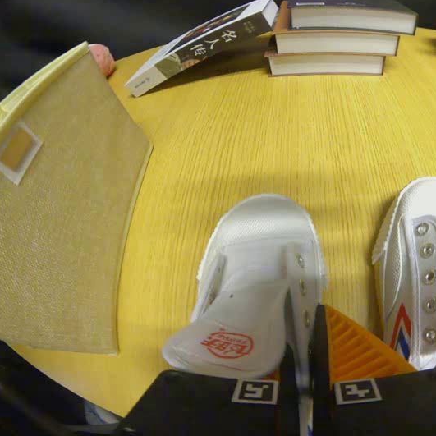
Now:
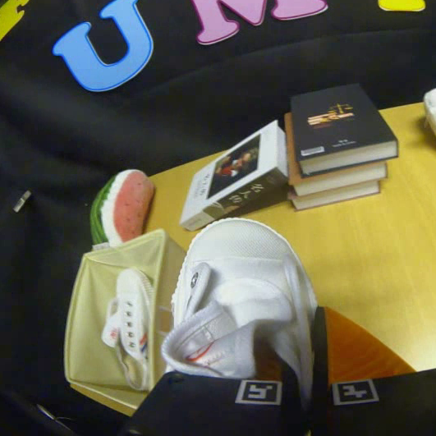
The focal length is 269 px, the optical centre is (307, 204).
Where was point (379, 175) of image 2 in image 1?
[386, 50]
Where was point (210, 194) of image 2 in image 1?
[170, 50]
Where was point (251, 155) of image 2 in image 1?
[233, 15]
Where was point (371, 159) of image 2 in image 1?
[380, 29]
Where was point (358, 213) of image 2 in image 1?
[350, 93]
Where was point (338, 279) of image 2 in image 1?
[308, 158]
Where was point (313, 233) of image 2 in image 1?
[284, 105]
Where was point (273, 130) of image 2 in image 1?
[266, 2]
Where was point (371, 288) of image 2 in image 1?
[357, 176]
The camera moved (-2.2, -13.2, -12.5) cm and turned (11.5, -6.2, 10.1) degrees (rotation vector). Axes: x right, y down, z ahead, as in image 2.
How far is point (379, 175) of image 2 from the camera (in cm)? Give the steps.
Same point in image 1: (386, 50)
Lens distortion: too large to triangulate
Depth ≈ 45.6 cm
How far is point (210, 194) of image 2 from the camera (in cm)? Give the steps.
Same point in image 1: (170, 50)
Lens distortion: too large to triangulate
Depth ≈ 50.8 cm
